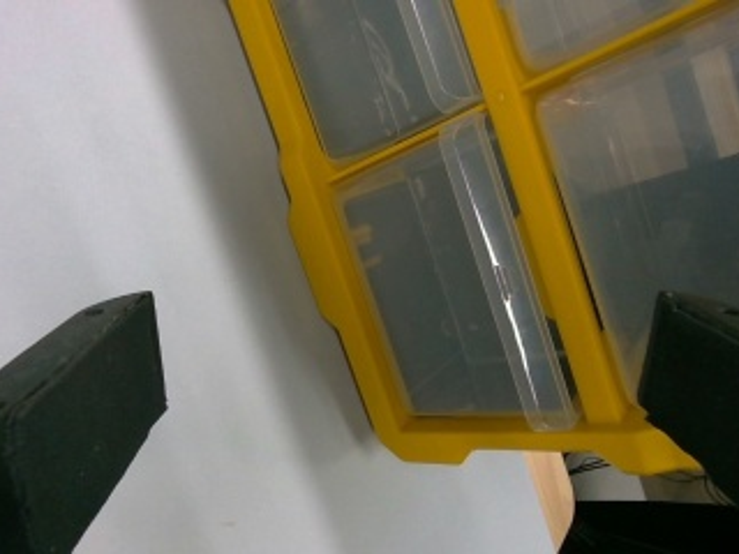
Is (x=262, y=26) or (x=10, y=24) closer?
(x=10, y=24)

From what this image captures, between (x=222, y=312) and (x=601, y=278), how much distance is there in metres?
0.14

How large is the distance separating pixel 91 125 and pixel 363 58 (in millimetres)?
108

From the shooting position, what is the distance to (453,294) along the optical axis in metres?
0.20

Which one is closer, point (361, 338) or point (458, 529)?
point (361, 338)

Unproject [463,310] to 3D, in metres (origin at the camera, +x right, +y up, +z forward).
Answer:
(0.037, -0.013, 0.202)

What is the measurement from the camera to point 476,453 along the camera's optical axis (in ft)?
1.04

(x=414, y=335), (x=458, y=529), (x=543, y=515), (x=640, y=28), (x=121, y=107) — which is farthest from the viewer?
(x=543, y=515)

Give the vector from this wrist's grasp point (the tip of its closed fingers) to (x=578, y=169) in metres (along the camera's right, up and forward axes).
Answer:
(0.064, 0.042, 0.056)

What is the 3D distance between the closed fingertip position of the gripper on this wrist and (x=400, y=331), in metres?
0.11

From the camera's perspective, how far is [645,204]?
161 millimetres

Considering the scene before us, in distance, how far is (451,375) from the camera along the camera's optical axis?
0.21 meters

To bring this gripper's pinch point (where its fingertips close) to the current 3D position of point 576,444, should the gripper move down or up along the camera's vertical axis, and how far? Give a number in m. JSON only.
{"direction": "down", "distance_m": 0.054}

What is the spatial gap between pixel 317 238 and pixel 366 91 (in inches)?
2.64

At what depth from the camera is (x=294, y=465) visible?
0.21 metres

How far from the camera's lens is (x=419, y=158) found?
197 mm

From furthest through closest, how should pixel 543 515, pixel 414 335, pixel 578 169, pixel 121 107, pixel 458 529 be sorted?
pixel 543 515 → pixel 458 529 → pixel 414 335 → pixel 121 107 → pixel 578 169

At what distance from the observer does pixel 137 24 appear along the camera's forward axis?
20.1 cm

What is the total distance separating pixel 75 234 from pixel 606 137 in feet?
0.59

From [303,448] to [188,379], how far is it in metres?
0.06

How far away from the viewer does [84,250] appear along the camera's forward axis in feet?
0.55

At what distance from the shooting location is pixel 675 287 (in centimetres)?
16.2

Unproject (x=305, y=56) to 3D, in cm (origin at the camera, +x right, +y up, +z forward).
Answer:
(-2.8, 9.8, 22.3)

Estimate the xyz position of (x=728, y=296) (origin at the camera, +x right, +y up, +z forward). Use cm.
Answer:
(10.9, -0.6, 15.5)

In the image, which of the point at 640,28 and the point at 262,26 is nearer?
the point at 640,28

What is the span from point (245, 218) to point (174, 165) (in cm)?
3.7

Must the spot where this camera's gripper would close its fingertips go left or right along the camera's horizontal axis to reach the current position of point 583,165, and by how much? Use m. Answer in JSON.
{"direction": "right", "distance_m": 0.065}
